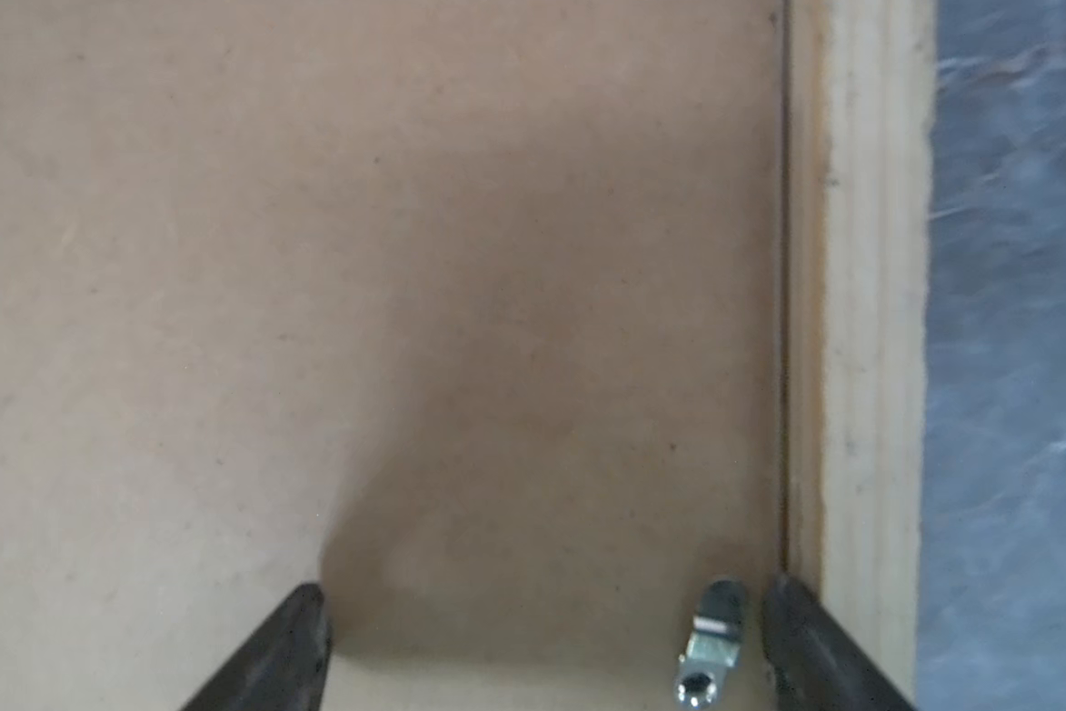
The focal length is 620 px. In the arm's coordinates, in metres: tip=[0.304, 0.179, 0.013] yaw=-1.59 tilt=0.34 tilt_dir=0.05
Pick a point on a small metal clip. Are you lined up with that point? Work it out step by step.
Small metal clip: at (718, 626)
Going straight down, the gripper lands at: (540, 611)
Offset right in the picture ≈ 0.027 m
Offset up in the picture ≈ -0.001 m
Picture right, in the arm's axes = (cos(yaw), sin(yaw)) = (cos(-1.59), sin(-1.59)) = (-0.019, -1.000)
Picture up, in the arm's axes = (-sin(yaw), cos(yaw)) = (1.000, -0.019)
Move = offset right × picture right + offset up × picture up = 0.027 × (-0.019, -1.000) + (-0.001) × (1.000, -0.019) = (-0.002, -0.027) m
Target = tip + move = (0.304, 0.179) + (-0.002, -0.027) = (0.302, 0.152) m
Distance to move = √((-0.002)² + (-0.027)²) = 0.027 m
Lined up (within 0.02 m)? 0.027 ≥ 0.02, so no
